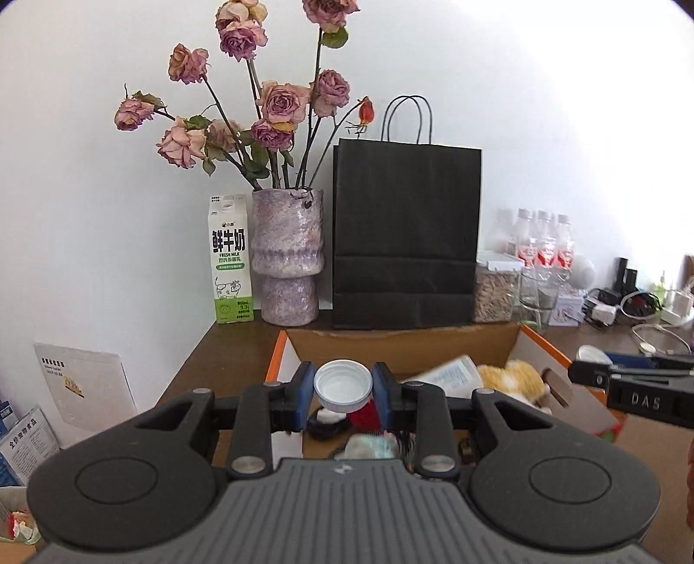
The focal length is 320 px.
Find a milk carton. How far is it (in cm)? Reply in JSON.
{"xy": [227, 220], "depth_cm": 53.1}
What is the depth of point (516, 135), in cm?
58.6
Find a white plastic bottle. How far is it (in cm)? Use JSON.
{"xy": [562, 261], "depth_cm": 62.2}
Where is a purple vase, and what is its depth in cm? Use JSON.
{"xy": [287, 218], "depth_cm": 50.7}
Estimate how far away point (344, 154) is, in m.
0.51
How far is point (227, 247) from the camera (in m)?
0.54
